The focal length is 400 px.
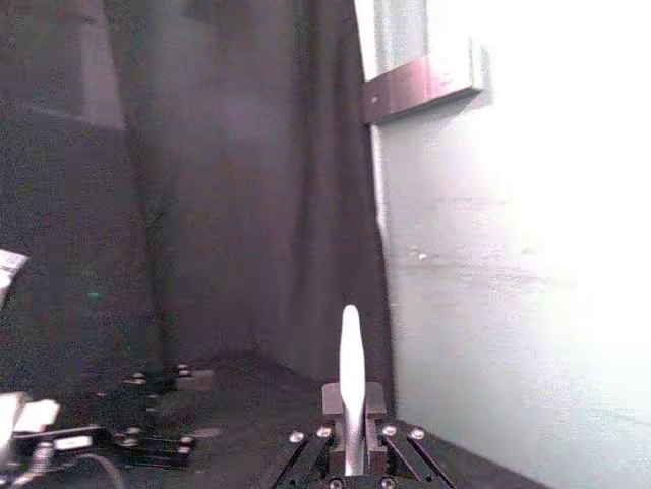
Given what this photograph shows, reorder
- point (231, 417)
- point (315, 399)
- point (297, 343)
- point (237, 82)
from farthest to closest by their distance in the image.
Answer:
point (297, 343)
point (237, 82)
point (315, 399)
point (231, 417)

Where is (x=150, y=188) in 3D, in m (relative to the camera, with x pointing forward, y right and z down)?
(0.753, -0.330, -0.106)

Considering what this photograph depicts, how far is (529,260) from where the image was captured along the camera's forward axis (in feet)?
2.166

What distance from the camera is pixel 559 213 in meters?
0.618

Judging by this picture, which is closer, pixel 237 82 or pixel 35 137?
pixel 35 137

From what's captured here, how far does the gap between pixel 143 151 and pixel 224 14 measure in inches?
12.61

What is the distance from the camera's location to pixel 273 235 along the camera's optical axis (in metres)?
0.857

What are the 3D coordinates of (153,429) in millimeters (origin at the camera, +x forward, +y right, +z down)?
(327, -141, 151)

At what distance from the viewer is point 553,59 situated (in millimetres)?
604

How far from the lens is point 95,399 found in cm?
34.4

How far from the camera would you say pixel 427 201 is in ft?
2.656

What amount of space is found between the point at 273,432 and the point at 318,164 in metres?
0.551

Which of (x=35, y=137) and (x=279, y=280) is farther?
(x=279, y=280)

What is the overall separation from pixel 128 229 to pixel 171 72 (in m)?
0.306

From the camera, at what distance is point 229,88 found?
31.56 inches

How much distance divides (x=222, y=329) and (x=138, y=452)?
0.534 m

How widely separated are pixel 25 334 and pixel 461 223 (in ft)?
2.596

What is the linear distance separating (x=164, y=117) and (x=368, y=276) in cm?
52.2

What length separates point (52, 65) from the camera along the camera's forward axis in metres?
0.664

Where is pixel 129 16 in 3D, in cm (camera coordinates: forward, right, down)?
(71.2, -35.1, -41.0)

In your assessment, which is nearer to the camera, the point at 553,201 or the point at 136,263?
the point at 553,201

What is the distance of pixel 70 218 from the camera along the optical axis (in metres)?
0.690

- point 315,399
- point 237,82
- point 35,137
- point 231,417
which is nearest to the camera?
point 231,417
